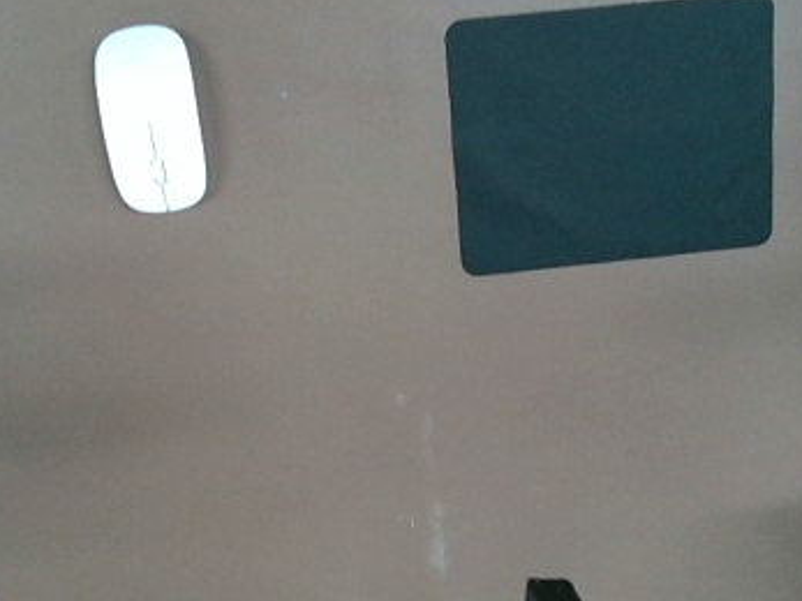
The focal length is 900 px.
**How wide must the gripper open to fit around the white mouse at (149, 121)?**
Roughly 6.1 centimeters.

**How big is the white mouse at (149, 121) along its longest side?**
Roughly 11.4 centimeters.

